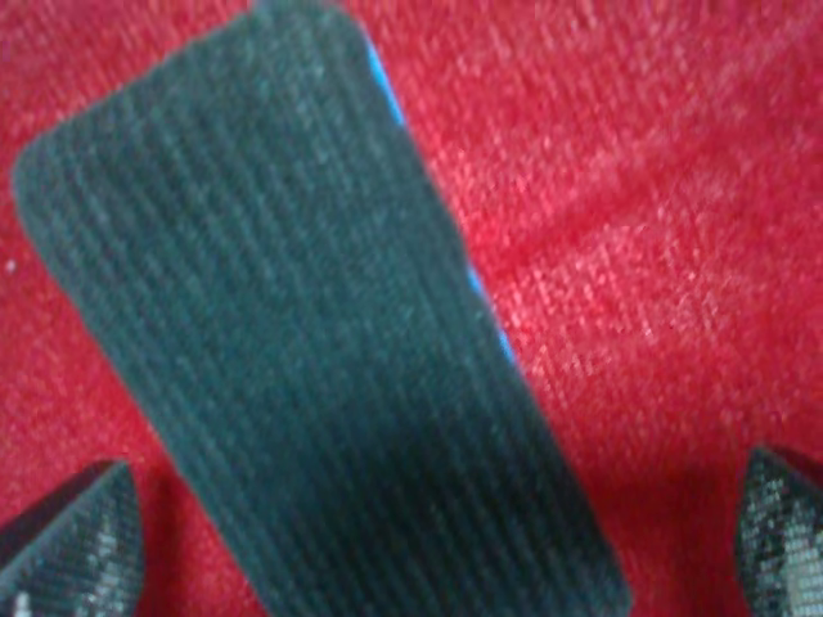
Depth of the red cloth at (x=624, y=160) from the viewer, in mm?
128 millimeters

Where does the red cloth sit, left or right, with respect to the gripper?
right

Vertical offset of the red cloth w.r.t. gripper axis, gripper frame. Report lengths in mm.
48 millimeters up

